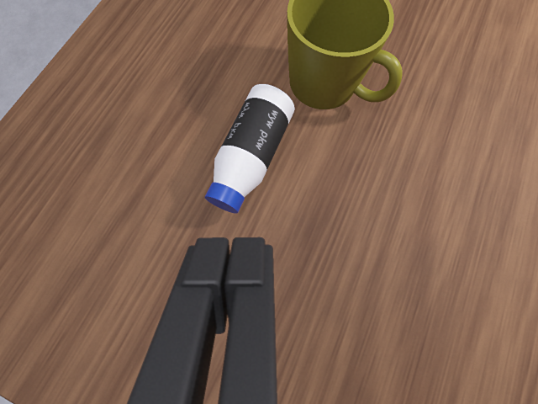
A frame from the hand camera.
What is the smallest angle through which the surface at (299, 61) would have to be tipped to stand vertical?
5°.

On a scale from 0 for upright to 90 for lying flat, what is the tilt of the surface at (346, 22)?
6°.

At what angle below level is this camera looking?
73°.

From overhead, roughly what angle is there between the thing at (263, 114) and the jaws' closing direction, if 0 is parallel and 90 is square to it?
66°.

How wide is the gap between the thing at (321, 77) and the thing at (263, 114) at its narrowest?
2.2 cm.

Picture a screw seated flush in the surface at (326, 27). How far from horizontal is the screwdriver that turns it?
6°.

